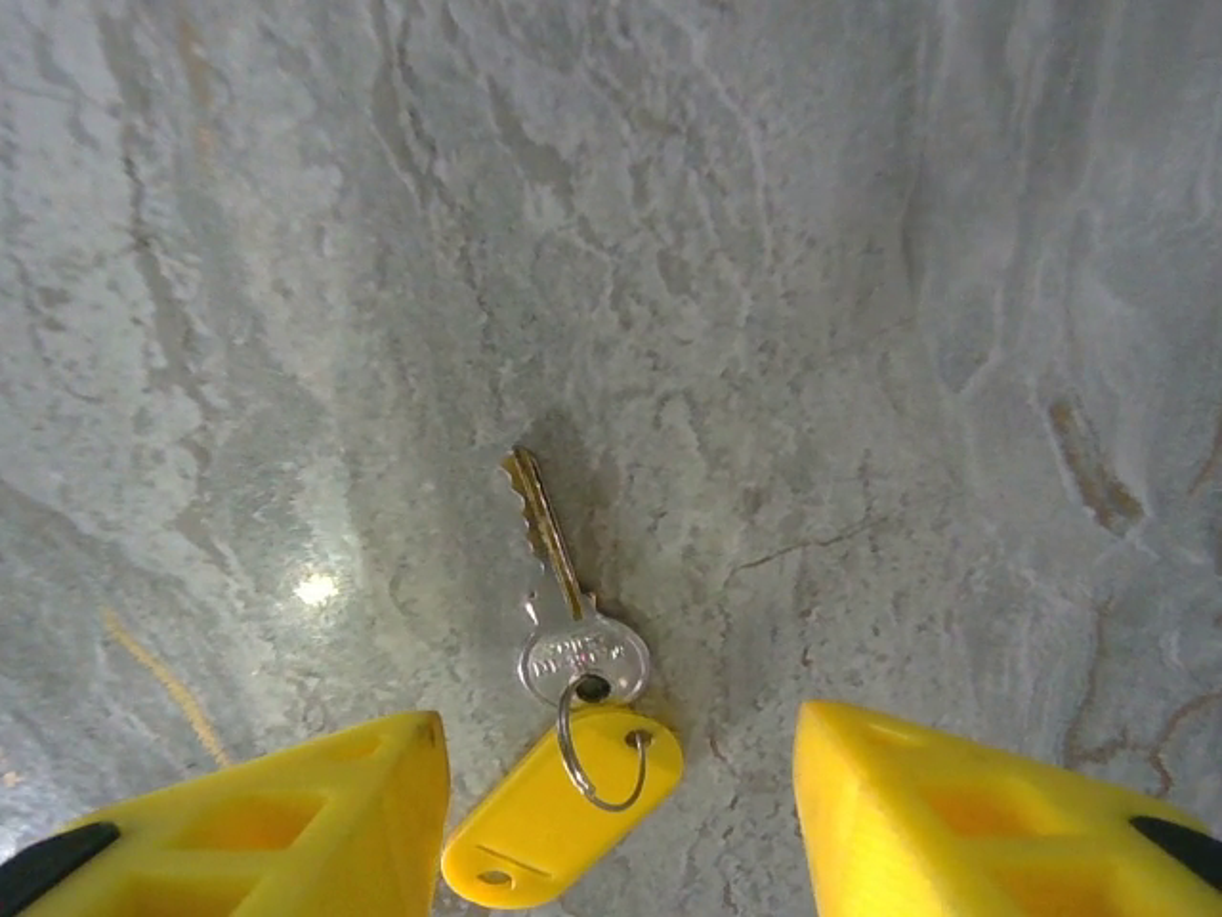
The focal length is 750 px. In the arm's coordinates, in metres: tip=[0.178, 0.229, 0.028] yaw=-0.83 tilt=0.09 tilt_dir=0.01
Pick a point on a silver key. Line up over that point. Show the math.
Silver key: pixel (579, 644)
Spot straight below the gripper: (614, 669)
Offset right in the image ≈ -0.005 m
Offset up in the image ≈ 0.005 m
Image right, in the arm's axes = (cos(yaw), sin(yaw)) = (cos(-0.83), sin(-0.83)) = (0.675, -0.738)
Image up, in the arm's axes = (-sin(yaw), cos(yaw)) = (0.738, 0.675)
Move = offset right * image right + offset up * image up = -0.005 * (0.675, -0.738) + 0.005 * (0.738, 0.675) = (0.000, 0.007) m
Target = tip + move = (0.178, 0.229) + (0.000, 0.007) = (0.178, 0.236) m
Distance to move = sqrt(0.000^2 + 0.007^2) = 0.007 m
Lined up before moving (within 0.02 m)? 0.007 < 0.02, so yes
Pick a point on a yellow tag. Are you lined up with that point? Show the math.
Yellow tag: pixel (527, 841)
Spot straight below the gripper: (614, 669)
Offset right in the image ≈ -0.015 m
Offset up in the image ≈ -0.031 m
Image right, in the arm's axes = (cos(yaw), sin(yaw)) = (cos(-0.83), sin(-0.83)) = (0.675, -0.738)
Image up, in the arm's axes = (-sin(yaw), cos(yaw)) = (0.738, 0.675)
Move = offset right * image right + offset up * image up = -0.015 * (0.675, -0.738) + (-0.031) * (0.738, 0.675) = (-0.033, -0.010) m
Target = tip + move = (0.178, 0.229) + (-0.033, -0.010) = (0.145, 0.219) m
Distance to move = sqrt((-0.033)^2 + (-0.010)^2) = 0.034 m
Lined up (within 0.02 m)? 0.034 >= 0.02, so no
